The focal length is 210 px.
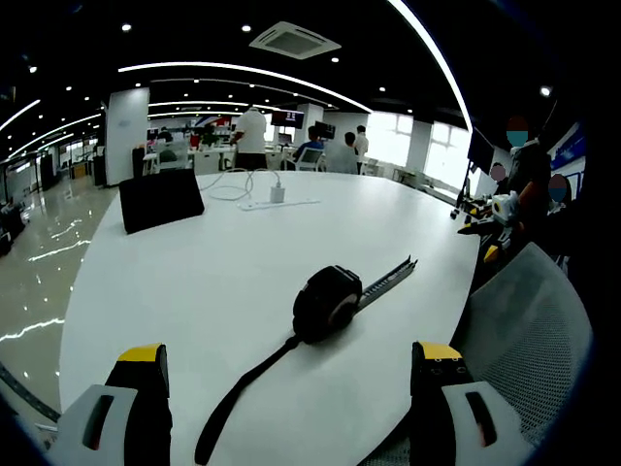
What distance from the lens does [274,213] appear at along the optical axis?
58.4cm

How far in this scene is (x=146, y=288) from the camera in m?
0.253

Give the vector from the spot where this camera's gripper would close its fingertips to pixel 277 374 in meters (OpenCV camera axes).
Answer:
(-0.027, 0.081, 0.075)

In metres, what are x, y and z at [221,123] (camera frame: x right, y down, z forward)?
(-2.291, -3.526, 4.986)

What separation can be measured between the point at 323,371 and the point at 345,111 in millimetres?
7299

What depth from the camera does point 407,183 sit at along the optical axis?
182.19 inches

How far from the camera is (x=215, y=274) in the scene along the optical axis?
0.317 meters

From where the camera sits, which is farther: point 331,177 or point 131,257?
point 331,177

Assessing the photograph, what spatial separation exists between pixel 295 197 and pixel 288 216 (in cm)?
19.9

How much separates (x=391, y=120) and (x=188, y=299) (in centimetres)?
651.8

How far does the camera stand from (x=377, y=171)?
518.4cm

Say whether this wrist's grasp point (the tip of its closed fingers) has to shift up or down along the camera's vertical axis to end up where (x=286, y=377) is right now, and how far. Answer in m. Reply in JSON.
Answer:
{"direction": "down", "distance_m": 0.084}

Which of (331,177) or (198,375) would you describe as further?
(331,177)

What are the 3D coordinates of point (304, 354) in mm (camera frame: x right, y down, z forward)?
(5, 129, 217)

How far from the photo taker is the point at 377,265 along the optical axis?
0.410 m

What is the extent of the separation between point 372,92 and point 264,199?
17.406 feet

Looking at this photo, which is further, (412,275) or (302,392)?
(412,275)

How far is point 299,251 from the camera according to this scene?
16.39 inches

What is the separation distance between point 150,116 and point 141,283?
676.9 cm

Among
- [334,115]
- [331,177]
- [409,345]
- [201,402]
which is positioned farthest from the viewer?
[334,115]

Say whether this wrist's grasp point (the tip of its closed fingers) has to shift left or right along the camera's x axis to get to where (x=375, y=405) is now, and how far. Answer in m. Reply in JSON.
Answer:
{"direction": "right", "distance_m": 0.077}

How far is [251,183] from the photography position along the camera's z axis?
829 millimetres

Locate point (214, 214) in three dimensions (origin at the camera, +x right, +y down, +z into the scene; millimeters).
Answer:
(-233, -83, 528)

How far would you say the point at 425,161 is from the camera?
444.2 centimetres

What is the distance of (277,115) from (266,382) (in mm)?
3740

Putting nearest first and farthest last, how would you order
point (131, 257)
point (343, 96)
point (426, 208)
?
point (131, 257) → point (426, 208) → point (343, 96)

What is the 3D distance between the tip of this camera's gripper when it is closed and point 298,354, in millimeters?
122
